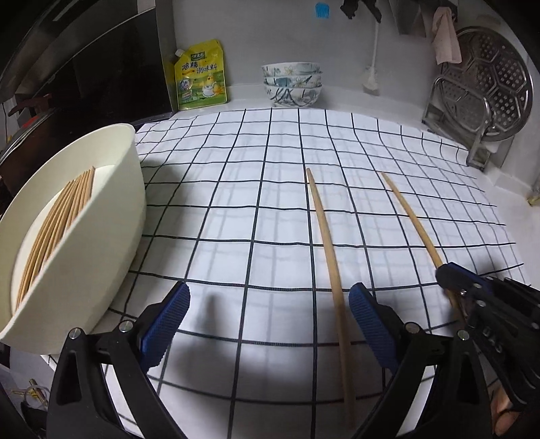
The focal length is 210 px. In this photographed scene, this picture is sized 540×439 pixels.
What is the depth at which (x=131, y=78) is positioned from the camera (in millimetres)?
311

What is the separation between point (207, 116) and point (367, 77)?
38.3 cm

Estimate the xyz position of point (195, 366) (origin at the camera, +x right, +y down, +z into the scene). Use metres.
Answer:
(-0.046, 0.087, 0.101)

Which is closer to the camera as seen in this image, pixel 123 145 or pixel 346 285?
pixel 346 285

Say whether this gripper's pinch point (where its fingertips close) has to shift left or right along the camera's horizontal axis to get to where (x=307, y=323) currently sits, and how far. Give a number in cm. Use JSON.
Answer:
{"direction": "right", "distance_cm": 2.5}

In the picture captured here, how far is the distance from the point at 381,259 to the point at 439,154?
30.4 centimetres

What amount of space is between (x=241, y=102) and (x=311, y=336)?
479 mm

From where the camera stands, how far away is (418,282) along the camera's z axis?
0.439 feet

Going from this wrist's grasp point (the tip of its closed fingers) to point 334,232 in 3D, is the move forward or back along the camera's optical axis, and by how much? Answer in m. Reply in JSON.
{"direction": "forward", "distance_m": 0.038}

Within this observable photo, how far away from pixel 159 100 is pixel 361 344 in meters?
0.56

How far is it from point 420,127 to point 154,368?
64.5cm

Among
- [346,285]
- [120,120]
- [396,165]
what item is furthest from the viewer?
[120,120]

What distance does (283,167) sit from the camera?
0.23 metres

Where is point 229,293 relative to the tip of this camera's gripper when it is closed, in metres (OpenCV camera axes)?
(-0.027, 0.011, 0.005)

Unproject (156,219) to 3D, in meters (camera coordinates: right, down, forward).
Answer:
(-0.112, -0.007, 0.182)

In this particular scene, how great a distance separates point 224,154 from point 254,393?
0.26 metres

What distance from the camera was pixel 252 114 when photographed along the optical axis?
31.7cm

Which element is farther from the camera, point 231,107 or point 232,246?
point 231,107

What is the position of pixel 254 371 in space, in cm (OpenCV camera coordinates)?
(-0.9, 8.6, 10.1)

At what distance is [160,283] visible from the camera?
0.14 meters

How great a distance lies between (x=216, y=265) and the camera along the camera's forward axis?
0.15 m

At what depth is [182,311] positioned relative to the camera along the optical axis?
0.319 feet

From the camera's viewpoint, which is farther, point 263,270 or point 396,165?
point 396,165

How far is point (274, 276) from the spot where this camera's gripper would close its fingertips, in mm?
14

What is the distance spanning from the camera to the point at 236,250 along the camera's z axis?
159mm

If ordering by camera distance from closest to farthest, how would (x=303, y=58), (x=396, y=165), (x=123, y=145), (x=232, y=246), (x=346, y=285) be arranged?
(x=346, y=285) < (x=232, y=246) < (x=123, y=145) < (x=396, y=165) < (x=303, y=58)

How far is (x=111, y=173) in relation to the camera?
99 millimetres
